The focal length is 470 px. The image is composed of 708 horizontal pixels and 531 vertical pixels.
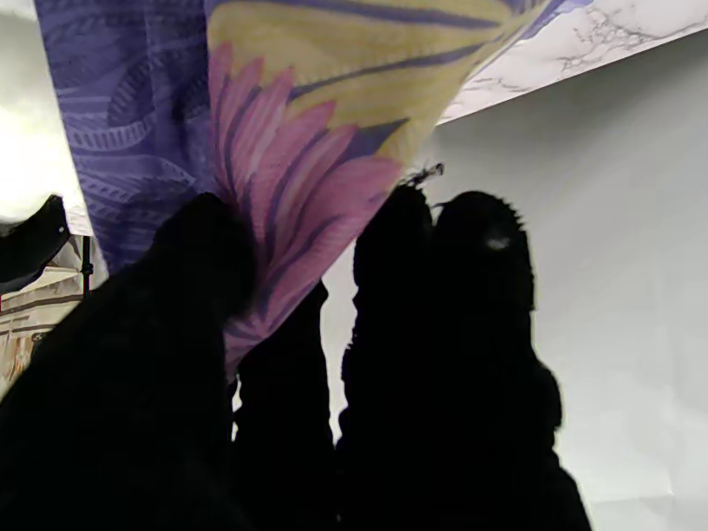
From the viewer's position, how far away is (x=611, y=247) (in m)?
0.484

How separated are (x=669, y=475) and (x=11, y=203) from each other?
2.074 ft

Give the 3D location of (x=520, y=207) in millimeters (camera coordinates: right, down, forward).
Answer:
(173, -62, 540)

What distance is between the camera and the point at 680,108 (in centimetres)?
46.2

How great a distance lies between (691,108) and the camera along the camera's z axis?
458 mm

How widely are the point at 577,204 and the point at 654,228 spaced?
0.068 m

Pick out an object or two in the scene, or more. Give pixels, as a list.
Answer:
- printed cloth [295,156]

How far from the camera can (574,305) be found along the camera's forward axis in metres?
0.496

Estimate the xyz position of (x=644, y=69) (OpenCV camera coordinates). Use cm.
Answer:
(26.2, -18.0, 47.9)

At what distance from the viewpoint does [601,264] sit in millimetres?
488

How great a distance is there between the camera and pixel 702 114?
45.3cm

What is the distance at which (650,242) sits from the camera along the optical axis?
18.45 inches

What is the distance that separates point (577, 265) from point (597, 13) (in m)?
0.221

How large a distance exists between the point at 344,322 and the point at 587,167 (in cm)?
31.9

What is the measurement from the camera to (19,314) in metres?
1.957
